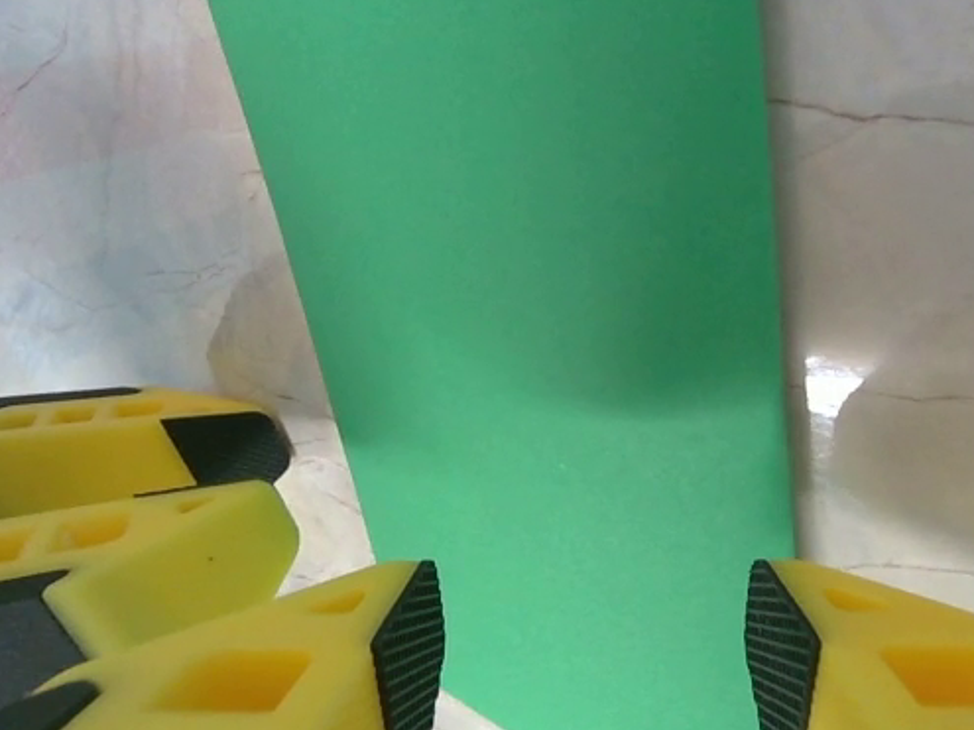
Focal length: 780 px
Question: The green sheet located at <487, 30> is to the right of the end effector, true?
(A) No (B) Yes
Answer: A

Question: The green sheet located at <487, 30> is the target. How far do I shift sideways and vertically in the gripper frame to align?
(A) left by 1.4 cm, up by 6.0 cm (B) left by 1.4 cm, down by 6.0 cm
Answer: A

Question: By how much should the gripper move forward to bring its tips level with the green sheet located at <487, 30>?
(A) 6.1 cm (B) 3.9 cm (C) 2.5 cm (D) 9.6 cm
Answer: B

